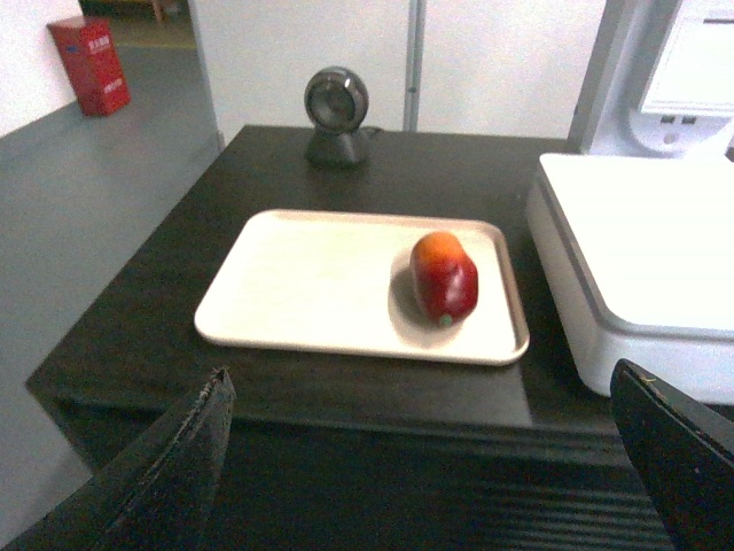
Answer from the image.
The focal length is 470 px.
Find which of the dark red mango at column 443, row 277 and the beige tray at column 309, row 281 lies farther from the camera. beige tray
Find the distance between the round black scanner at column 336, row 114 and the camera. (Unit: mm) 663
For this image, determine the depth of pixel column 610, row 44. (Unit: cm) 54.1
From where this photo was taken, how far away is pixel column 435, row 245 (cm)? 43.7
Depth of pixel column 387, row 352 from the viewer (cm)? 39.4
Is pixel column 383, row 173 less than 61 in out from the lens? yes
